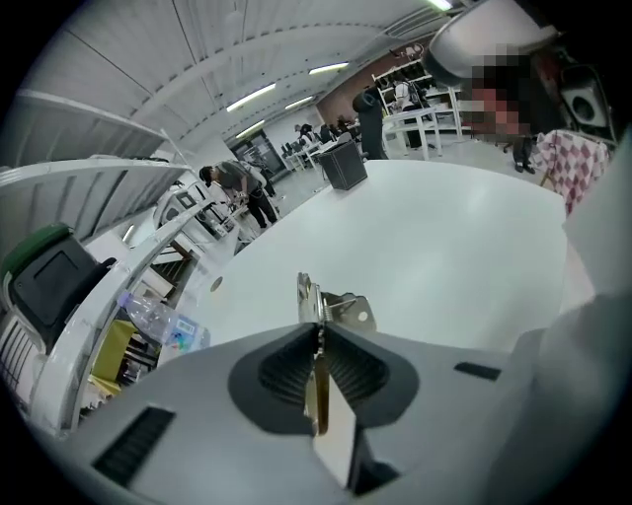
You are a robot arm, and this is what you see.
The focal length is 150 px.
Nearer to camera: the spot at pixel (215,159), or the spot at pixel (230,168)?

The spot at pixel (230,168) is nearer the lens.

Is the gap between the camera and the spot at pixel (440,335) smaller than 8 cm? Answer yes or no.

no

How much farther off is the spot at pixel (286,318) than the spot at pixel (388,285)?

4.0 cm behind.

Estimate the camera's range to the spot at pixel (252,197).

208.1 cm.

